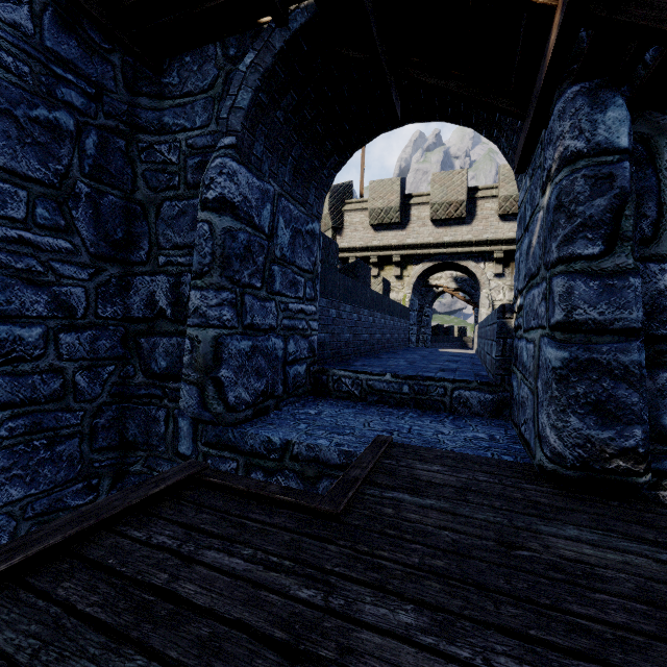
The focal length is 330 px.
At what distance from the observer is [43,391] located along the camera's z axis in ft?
10.8

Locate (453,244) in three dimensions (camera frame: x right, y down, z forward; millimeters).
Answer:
(4875, -3609, 13508)

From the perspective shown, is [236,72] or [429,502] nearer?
[429,502]

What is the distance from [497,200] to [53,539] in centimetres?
1500

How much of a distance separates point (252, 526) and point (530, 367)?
2.62 metres

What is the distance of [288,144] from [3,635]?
4.47 meters

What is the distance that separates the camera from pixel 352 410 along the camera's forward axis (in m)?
4.47

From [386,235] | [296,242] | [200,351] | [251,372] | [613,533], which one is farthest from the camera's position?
[386,235]

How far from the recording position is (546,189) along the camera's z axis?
270 cm

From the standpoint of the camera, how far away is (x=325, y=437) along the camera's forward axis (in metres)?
3.36

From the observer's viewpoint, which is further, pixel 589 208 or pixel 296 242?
pixel 296 242

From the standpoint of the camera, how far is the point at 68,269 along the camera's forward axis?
3443 millimetres

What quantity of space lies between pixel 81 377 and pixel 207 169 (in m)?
2.59

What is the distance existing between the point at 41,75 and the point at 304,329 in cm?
380

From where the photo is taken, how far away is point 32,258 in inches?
124

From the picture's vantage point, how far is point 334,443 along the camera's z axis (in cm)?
319

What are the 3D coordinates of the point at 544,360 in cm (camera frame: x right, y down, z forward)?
(159, 20, 251)

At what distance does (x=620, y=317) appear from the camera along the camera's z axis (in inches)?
83.2

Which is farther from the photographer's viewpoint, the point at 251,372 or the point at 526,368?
the point at 251,372

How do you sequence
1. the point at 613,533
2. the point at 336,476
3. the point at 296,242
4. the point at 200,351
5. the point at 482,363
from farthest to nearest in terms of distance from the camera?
the point at 482,363, the point at 296,242, the point at 200,351, the point at 336,476, the point at 613,533

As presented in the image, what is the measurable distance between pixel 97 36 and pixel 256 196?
2400 mm

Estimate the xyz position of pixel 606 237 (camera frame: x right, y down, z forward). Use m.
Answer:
(1.75, -0.62, 2.14)

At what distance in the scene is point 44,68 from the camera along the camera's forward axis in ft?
10.4
